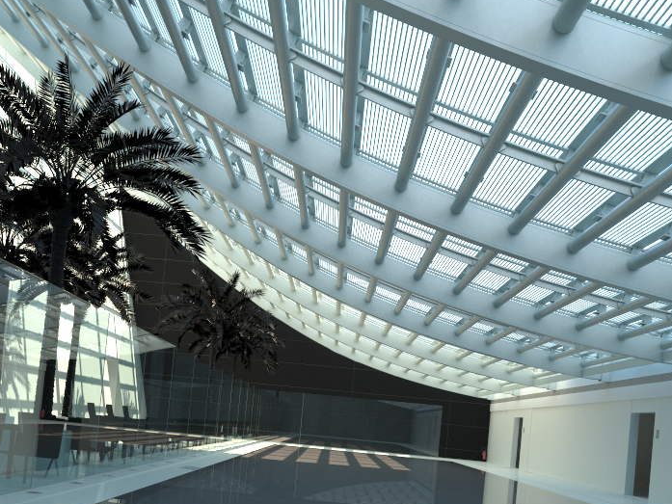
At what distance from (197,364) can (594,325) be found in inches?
395

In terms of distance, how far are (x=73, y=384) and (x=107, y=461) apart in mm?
2568

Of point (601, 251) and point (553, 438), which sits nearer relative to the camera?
point (601, 251)

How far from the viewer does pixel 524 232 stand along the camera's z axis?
13.7m

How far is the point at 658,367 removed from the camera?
71.3 ft

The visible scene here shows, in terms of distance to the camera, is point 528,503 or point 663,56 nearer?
point 663,56

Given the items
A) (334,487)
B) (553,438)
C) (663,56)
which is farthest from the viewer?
(553,438)

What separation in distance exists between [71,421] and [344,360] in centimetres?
3279

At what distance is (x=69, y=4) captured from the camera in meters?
14.5

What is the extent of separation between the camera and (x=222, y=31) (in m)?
11.4

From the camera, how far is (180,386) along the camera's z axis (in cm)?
2005

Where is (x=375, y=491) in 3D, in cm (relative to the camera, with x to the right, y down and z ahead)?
(78, 461, 1582)

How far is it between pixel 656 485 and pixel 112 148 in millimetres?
15523

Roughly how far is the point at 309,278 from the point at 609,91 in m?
18.6

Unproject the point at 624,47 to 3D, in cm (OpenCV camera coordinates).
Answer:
(243, -169, 773)

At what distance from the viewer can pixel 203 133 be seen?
17.4 metres

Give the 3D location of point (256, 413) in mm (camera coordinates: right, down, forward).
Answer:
(-3881, 7937, 40741)

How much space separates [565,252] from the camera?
13.7 metres

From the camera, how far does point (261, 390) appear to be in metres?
42.4

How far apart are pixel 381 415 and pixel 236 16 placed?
33.1 meters

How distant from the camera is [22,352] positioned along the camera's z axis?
976cm

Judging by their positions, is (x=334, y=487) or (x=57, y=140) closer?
(x=57, y=140)

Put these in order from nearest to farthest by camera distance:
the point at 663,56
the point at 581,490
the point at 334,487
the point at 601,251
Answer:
the point at 663,56 < the point at 601,251 < the point at 334,487 < the point at 581,490
